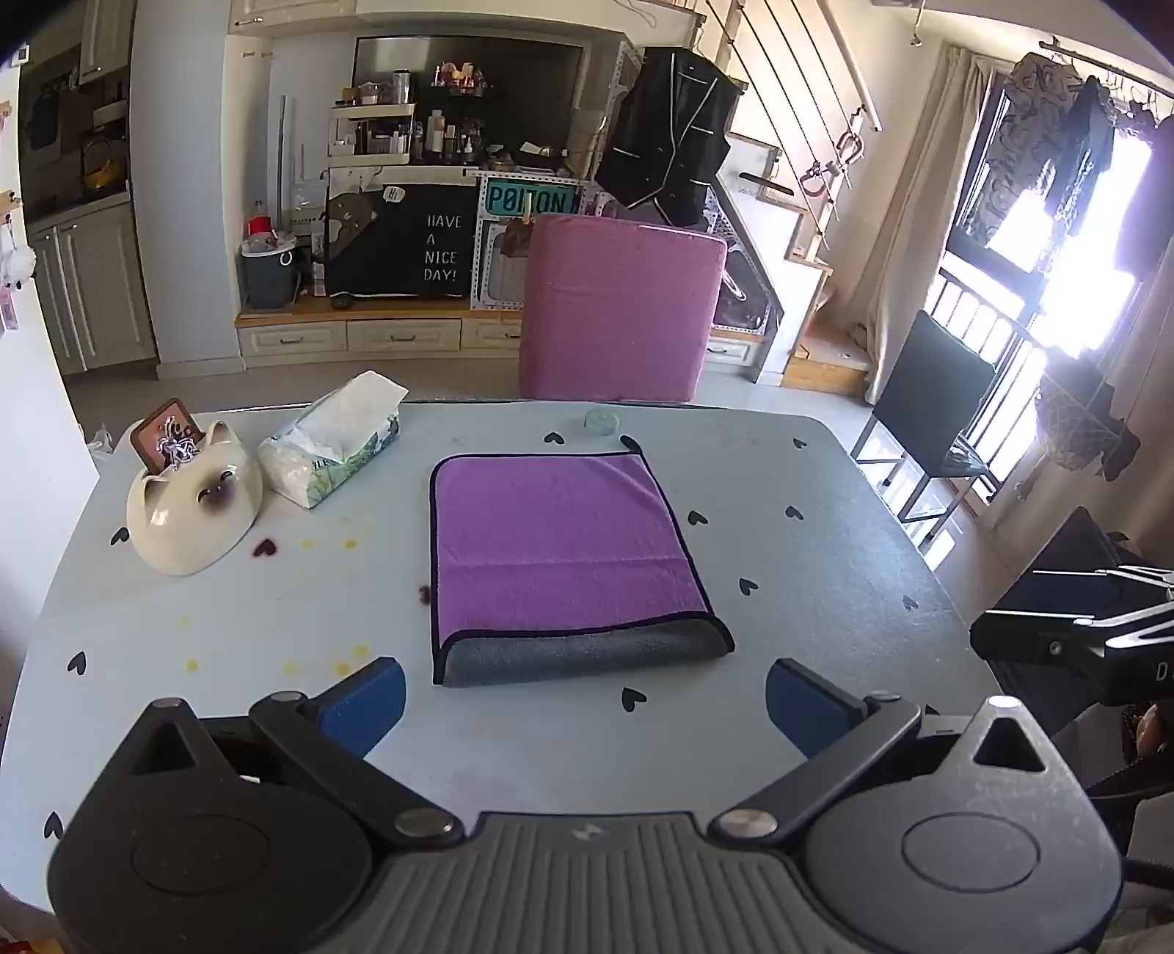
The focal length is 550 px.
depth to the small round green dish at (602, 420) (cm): 78.0
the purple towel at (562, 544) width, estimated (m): 0.295
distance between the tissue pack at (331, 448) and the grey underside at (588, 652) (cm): 36.7
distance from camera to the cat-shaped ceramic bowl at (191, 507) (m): 0.450
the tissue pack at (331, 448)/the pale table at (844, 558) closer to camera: tissue pack
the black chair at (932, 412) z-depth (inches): 61.7
